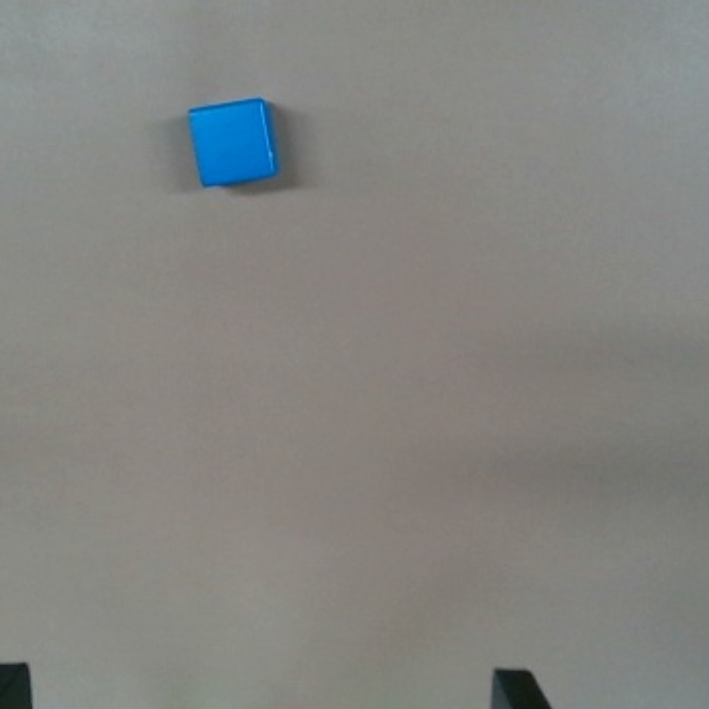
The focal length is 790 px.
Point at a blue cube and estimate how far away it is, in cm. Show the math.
Location: (233, 140)
Edges: (192, 150), (278, 136)
Apparent size = √((278 - 192)² + (150 - 136)²) = 87 px
Actual size ≈ 5.7 cm
Distance from the camera = focal length · actual size / apparent size = 790 · 5.7 / 87 = 51.8 cm
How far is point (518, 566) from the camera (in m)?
0.66
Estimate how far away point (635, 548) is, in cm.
65.3
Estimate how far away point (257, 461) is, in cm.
63.3
